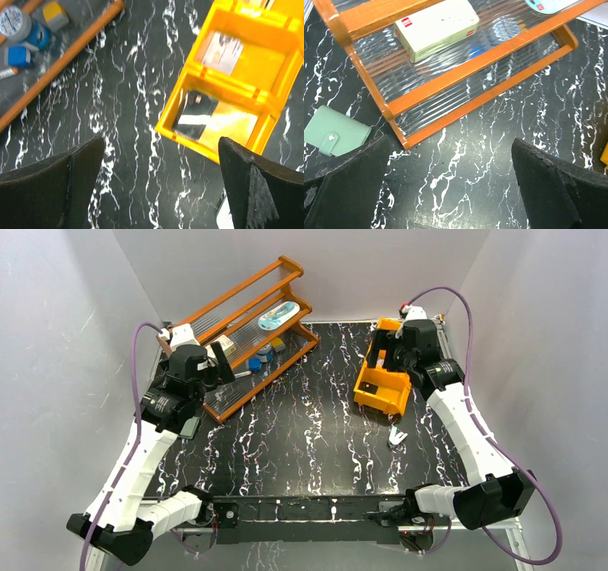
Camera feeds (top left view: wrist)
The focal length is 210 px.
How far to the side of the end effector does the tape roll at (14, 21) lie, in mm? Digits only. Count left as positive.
298
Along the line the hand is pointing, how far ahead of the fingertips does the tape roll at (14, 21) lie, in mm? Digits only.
326
